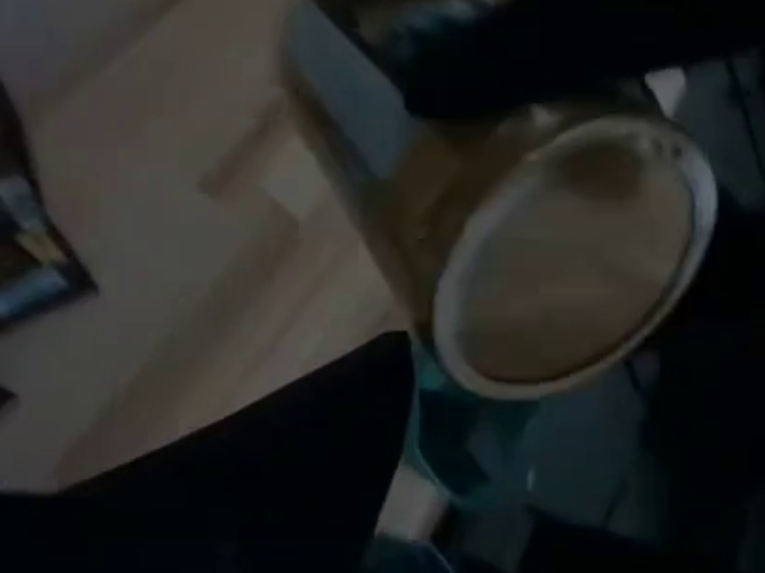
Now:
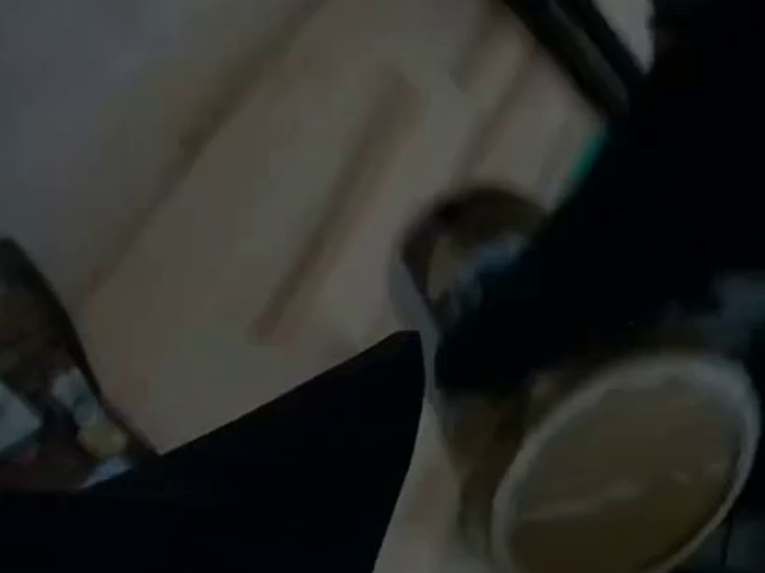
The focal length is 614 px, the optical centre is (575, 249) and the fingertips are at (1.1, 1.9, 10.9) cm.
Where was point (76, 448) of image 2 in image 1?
[13, 245]
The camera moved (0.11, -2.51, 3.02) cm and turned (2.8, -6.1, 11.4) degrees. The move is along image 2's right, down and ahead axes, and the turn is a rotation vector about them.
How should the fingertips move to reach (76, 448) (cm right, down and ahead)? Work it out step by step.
Match in image 1: (13, 245)
Lens distortion: small
With the camera's turn undone = (13, 245) rotated by (-2.8, 6.1, -11.4) degrees = (132, 370)
Parallax in y = 370 − 448 = -78 px
Pixels from centre = 370 − 249 = 121 px
Depth = (focal length × move down − pixels from centre × move ahead) ÷ parallax = (614 × (-2.51) − 121 × 3.02) ÷ (-78) = (-1541.14 − 365.42) ÷ (-78) = -1906.56 ÷ (-78) = 24.4 cm
Right of the camera ≈ -20.1 cm
Down from the camera ≈ 8.0 cm
From the fingertips = (right, down, depth) − fingertips = (-20.1, 8.0, 24.4) − (1.1, 1.9, 10.9) = (-21.2, 6.1, 13.5) cm
Would closing now pinch that exact spot? no
